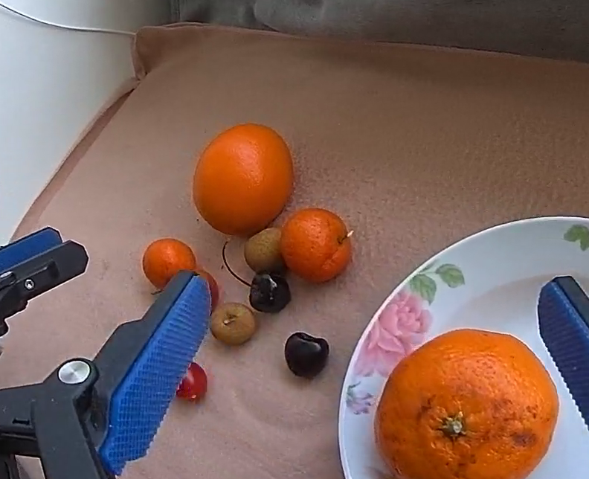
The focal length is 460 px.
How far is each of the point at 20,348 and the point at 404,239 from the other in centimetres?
34.9

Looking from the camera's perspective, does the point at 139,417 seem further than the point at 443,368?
No

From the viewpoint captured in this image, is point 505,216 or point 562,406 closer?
point 562,406

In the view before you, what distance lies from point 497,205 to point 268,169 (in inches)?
5.50

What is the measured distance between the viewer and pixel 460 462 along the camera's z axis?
141 millimetres

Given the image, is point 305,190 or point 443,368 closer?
point 443,368

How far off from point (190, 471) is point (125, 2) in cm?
46.2

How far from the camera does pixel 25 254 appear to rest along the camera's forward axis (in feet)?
0.899

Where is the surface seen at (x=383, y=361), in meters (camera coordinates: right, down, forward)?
(0.040, 0.058, 0.207)

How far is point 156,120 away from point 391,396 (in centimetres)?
36.7

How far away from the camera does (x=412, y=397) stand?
15.6 cm

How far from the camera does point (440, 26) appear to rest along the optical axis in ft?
0.873

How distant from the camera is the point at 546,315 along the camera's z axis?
0.327 ft

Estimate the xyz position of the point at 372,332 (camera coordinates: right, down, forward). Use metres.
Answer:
(0.035, 0.044, 0.211)

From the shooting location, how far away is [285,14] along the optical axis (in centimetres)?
37.0

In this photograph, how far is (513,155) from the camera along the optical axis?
9.80 inches

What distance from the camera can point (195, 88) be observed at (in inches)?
16.97
